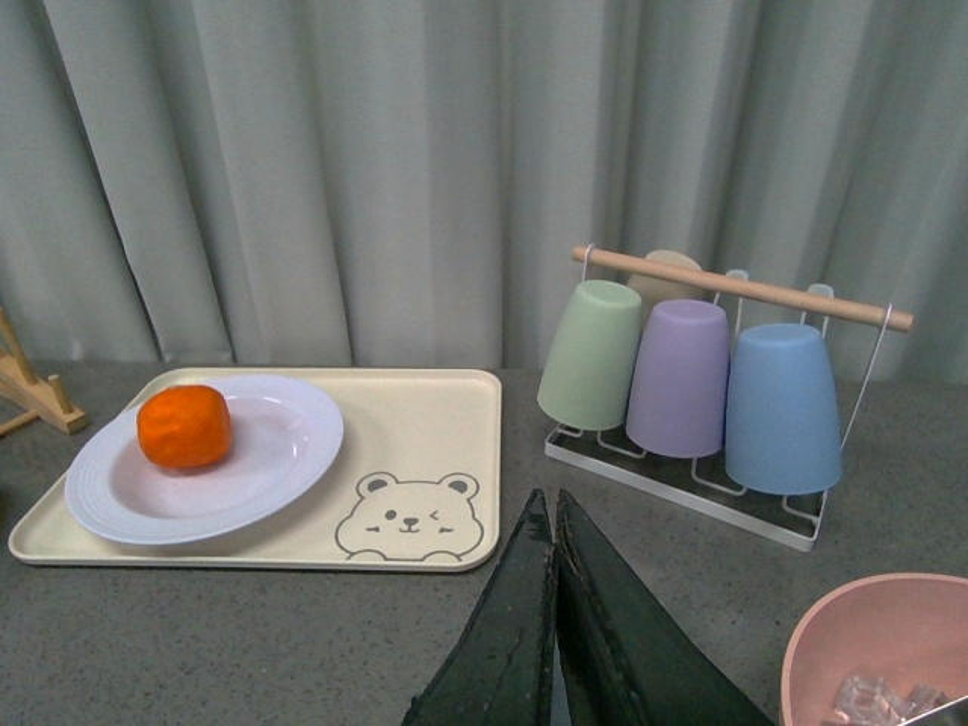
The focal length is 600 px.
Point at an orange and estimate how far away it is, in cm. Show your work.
Position in the image: (183, 422)
Edge pixels: (180, 385), (188, 468)
Apparent size = √((188 - 180)² + (468 - 385)²) = 83 px
Actual size ≈ 7.1 cm
Depth = focal length × actual size / apparent size = 600 × 7.1 / 83 = 51.3 cm
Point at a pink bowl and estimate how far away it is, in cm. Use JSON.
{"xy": [893, 626], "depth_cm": 31.2}
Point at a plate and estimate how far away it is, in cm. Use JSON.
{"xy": [129, 499], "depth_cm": 48.1}
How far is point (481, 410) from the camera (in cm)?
61.9
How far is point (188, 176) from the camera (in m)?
0.604
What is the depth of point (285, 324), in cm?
66.7
